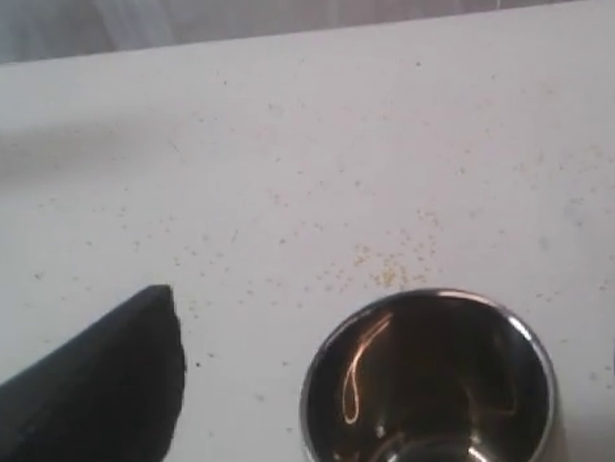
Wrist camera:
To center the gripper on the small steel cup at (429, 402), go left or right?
right
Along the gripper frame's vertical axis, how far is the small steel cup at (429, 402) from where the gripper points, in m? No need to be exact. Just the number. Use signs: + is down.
0.08
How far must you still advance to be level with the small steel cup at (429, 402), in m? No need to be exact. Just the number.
0.07
